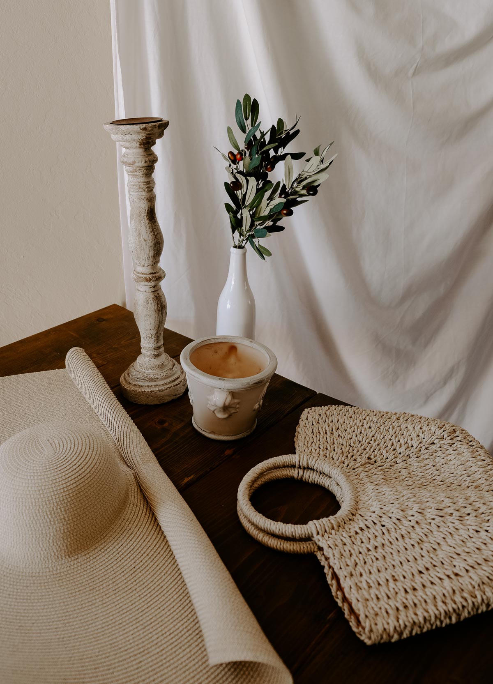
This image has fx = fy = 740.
Between the round bag handle at 290,530 and the white ceramic bottle vase at 236,300, the one closer to the camera is the round bag handle.
The true length of the distressed wooden candlestick at 146,266, not its pixel size, is 0.41 m.
The width across the white ceramic bottle vase at 236,300 works out to 0.05 m.
Seen from the camera, the distressed wooden candlestick at 146,266 lies at a depth of 1.06 m.
Side to side, the width of the white ceramic vessel at 226,392 is about 0.13 m.
